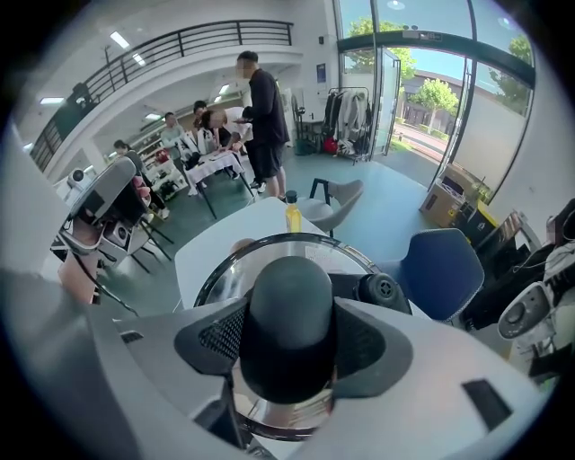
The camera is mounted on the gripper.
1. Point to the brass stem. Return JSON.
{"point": null}
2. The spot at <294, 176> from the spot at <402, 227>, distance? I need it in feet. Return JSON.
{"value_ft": 7.9}
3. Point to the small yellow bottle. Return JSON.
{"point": [294, 213]}
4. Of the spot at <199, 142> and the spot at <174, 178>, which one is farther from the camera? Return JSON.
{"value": "spot at <174, 178>"}
